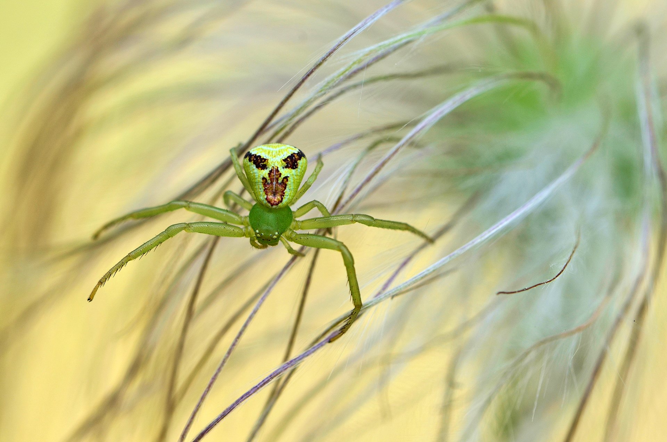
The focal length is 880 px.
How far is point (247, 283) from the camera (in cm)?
6.4
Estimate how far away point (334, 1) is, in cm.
6.1
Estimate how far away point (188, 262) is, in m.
0.056
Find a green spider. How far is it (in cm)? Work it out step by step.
Location: (264, 215)
Endpoints: (96, 231), (432, 239)
Size in pixels = sqrt((432 - 96)**2 + (239 - 231)**2) = 336 px
Actual size ~ 1.9 cm
Distance = focal length * actual size / size in pixels = 880 * 1.9 / 336 = 5.0 cm
